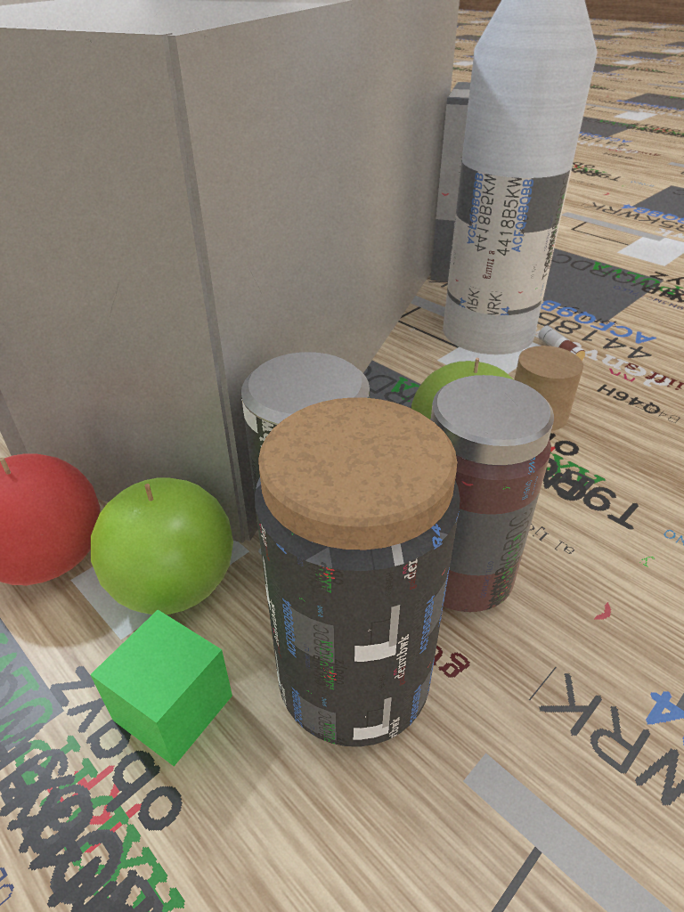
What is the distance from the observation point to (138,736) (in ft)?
0.963

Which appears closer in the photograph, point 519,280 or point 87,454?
point 87,454

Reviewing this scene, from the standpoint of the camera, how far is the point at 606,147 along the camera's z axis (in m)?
1.137

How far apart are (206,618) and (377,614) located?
0.160 meters

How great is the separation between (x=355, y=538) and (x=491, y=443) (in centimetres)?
9.9

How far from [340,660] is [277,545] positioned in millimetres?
60

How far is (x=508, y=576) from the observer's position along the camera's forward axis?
0.335 meters

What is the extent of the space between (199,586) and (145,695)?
2.61 inches

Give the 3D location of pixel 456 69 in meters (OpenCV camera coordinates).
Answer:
(0.341, -1.152, 1.833)

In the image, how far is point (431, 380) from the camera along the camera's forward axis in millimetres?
418

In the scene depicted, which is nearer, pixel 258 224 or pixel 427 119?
pixel 258 224

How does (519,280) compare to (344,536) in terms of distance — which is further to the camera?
(519,280)

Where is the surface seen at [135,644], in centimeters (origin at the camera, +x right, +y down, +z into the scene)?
(-9.7, 8.9, 28.9)

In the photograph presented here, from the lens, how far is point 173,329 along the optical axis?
0.999 feet

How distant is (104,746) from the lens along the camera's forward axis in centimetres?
29.4

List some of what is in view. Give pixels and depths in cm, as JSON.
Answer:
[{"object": "cylinder", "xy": [551, 378], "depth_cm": 45.1}, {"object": "jar", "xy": [356, 562], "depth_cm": 20.7}]

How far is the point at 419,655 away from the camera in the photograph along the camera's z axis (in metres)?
0.258

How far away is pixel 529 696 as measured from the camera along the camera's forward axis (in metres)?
0.313
